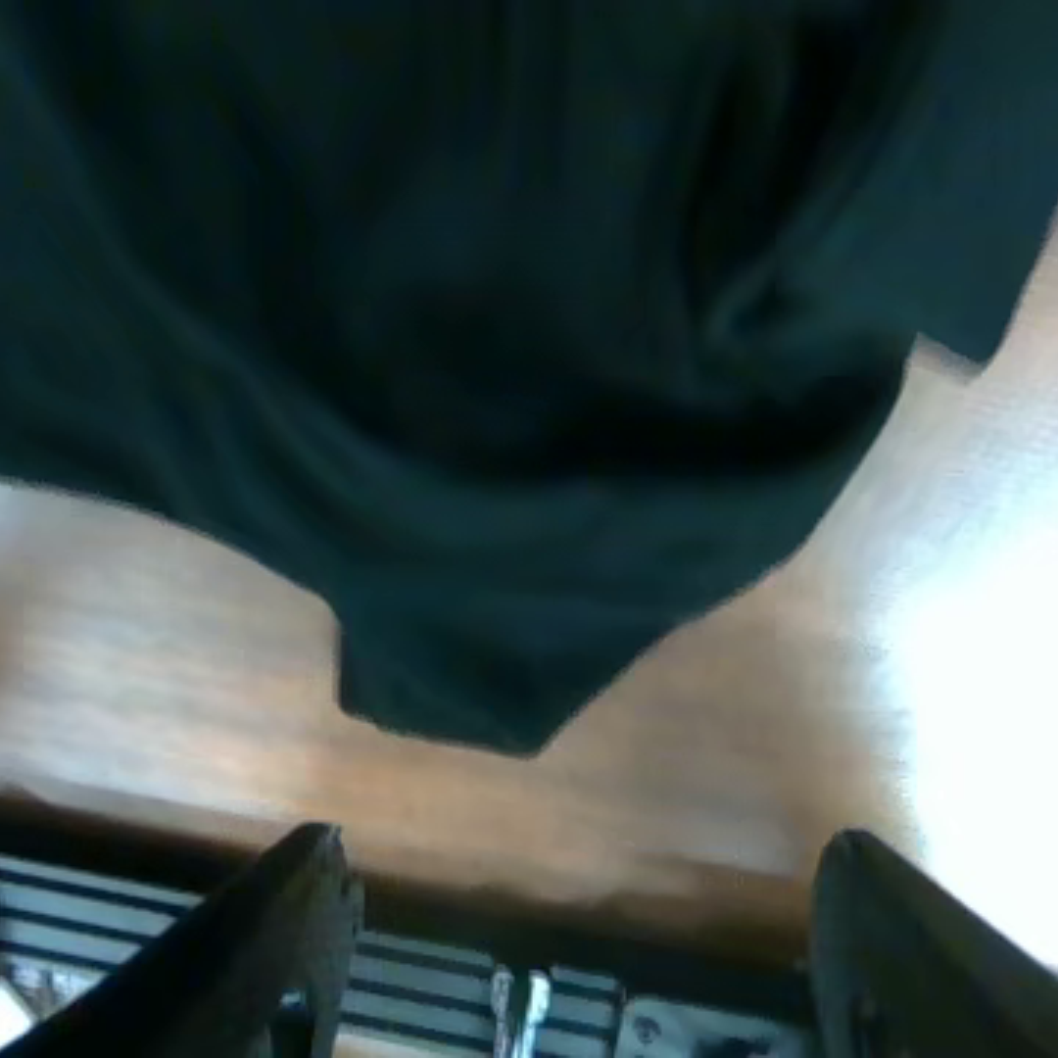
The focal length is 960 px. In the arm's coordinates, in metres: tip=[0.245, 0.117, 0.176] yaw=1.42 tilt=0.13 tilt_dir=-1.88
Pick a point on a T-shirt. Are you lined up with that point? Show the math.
T-shirt: at (442, 289)
Spot straight below the gripper: (667, 396)
Offset right in the picture ≈ -0.061 m
Offset up in the picture ≈ 0.026 m
Picture right, in the arm's axes = (cos(yaw), sin(yaw)) = (cos(1.42), sin(1.42)) = (0.150, 0.989)
Picture up, in the arm's axes = (-sin(yaw), cos(yaw)) = (-0.989, 0.150)
Move = offset right × picture right + offset up × picture up = -0.061 × (0.150, 0.989) + 0.026 × (-0.989, 0.150) = (-0.035, -0.056) m
New position = tip + move = (0.245, 0.117) + (-0.035, -0.056) = (0.210, 0.061) m
Distance to move = √((-0.035)² + (-0.056)²) = 0.066 m
Lined up (within 0.02 m)? 0.066 ≥ 0.02, so no
